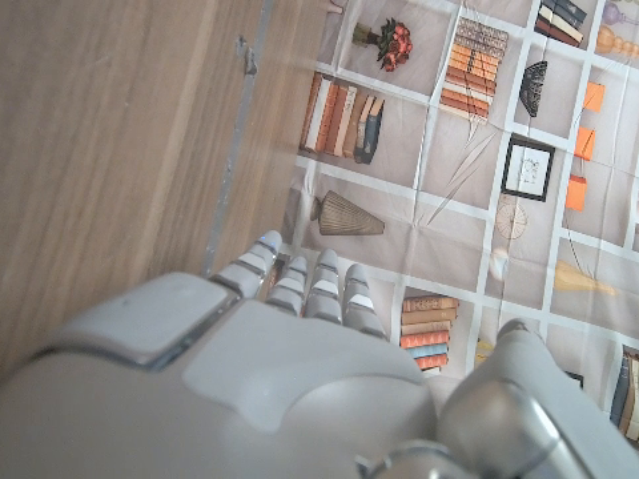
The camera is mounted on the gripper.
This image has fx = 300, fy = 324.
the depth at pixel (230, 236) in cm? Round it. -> 29 cm
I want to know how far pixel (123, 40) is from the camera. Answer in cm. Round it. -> 14 cm
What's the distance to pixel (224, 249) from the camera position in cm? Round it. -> 29 cm
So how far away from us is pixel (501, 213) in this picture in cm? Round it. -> 53 cm
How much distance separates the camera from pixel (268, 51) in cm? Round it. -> 30 cm
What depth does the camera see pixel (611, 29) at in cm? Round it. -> 54 cm
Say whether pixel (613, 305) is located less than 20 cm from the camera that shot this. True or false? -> False
